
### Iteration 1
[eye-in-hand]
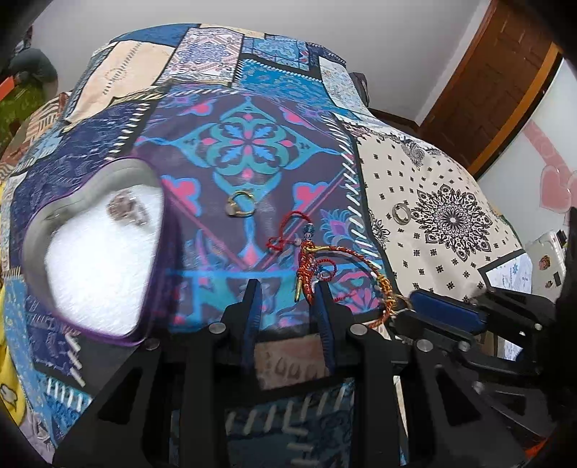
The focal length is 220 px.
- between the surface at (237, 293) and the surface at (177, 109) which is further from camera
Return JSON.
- {"result": "surface at (177, 109)"}
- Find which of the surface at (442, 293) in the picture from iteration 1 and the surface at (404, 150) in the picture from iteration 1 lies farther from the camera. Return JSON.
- {"result": "surface at (404, 150) in the picture from iteration 1"}
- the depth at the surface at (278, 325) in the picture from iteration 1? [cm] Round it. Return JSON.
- {"result_cm": 11}

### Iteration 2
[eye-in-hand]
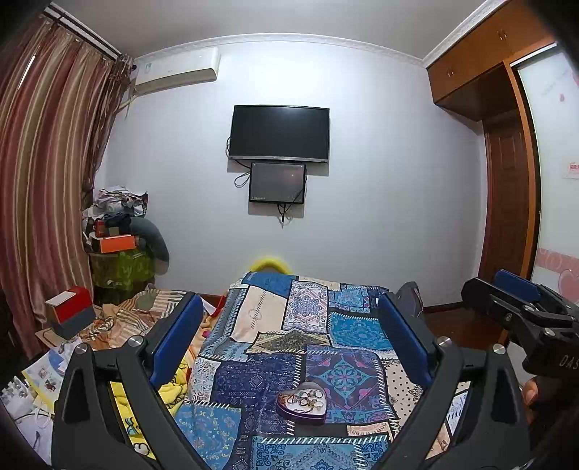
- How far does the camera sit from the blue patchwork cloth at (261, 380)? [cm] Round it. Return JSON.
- {"result_cm": 41}
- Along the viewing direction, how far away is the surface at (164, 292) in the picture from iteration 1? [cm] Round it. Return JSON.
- {"result_cm": 9}
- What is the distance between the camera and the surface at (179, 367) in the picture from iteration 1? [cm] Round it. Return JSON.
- {"result_cm": 6}
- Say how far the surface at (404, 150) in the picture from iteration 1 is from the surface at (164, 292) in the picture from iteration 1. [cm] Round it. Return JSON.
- {"result_cm": 29}
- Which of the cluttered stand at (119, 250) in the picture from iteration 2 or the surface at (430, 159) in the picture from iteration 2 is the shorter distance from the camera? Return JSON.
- {"result": "cluttered stand at (119, 250) in the picture from iteration 2"}
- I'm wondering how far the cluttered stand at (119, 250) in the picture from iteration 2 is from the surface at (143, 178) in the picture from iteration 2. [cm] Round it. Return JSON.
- {"result_cm": 72}
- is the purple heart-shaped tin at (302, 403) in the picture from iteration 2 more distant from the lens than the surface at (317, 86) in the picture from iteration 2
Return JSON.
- {"result": false}
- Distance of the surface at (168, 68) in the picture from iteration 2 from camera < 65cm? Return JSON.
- {"result": false}
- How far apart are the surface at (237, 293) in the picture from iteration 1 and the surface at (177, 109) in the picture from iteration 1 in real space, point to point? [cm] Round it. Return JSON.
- {"result_cm": 17}
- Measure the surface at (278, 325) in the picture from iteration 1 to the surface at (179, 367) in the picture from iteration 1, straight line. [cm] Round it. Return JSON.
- {"result_cm": 6}
